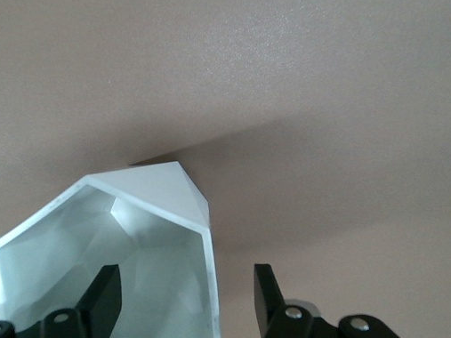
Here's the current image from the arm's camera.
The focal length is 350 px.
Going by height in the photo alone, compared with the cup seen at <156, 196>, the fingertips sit lower.
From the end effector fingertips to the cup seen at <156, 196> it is 4.7 centimetres.
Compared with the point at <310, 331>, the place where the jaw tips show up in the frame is higher.
